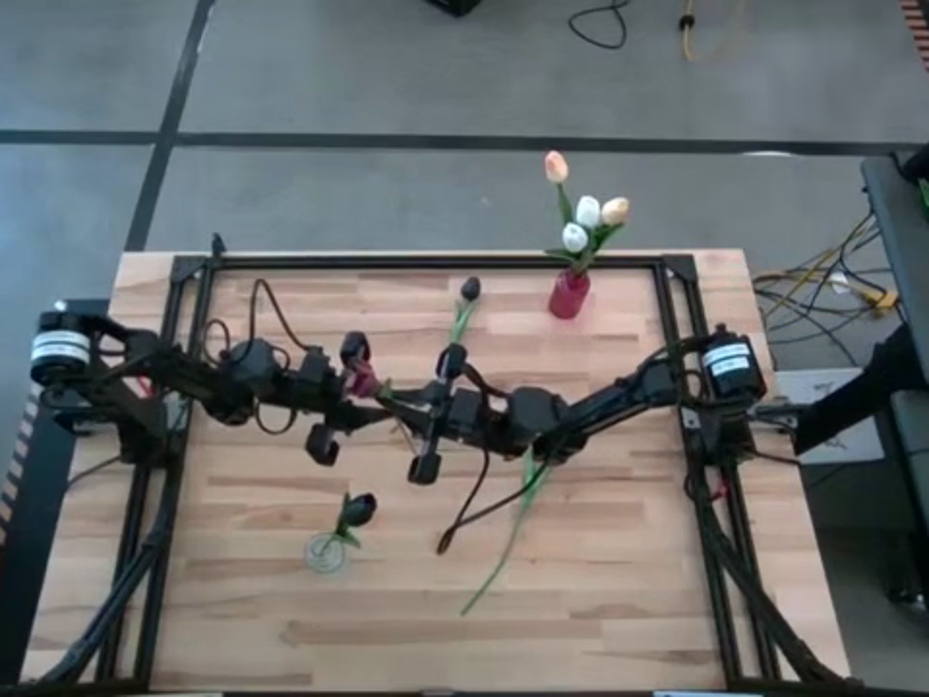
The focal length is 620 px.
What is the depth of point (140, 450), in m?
0.914
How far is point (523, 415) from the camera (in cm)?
74.3
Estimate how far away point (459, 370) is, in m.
0.812
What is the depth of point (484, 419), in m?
0.807
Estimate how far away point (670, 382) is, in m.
0.706
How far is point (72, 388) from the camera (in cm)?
69.7
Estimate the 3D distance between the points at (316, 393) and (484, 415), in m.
0.223
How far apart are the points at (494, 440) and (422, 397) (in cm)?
11.0
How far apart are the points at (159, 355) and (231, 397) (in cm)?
13.8
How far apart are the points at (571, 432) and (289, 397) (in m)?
0.385
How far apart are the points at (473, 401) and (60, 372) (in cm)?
46.8
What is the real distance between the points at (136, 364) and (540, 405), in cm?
48.2
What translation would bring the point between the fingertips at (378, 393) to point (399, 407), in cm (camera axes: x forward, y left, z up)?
-0.7, -2.8, -1.7
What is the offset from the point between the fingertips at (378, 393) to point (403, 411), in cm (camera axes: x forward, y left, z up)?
-0.9, -3.3, -2.2
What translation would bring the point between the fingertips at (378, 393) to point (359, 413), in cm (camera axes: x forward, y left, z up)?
2.4, 2.8, -2.8
